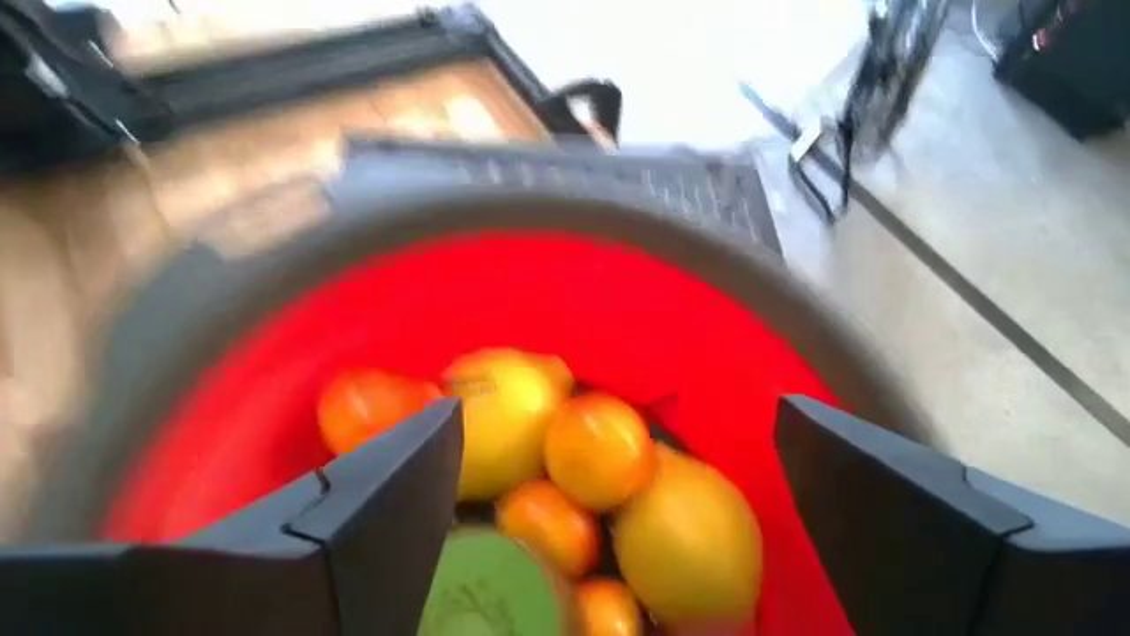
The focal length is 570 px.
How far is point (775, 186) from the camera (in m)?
1.717
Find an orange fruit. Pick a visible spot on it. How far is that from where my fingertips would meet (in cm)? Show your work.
Where the fingertips would meet: at (631, 415), depth ≈ 10.9 cm
Orange fruit: at (597, 440), depth ≈ 15.7 cm
Ahead = object depth − fingertip depth = 15.7 − 10.9 = 4.8 cm
Right of the fingertips ≈ -0.5 cm
Down from the fingertips ≈ 1.5 cm
Total distance = √(ahead² + right² + down²) = √(4.8² + (-0.5)² + 1.5²) = 5.1 cm
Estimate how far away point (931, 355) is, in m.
1.441
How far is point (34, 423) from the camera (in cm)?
32.5
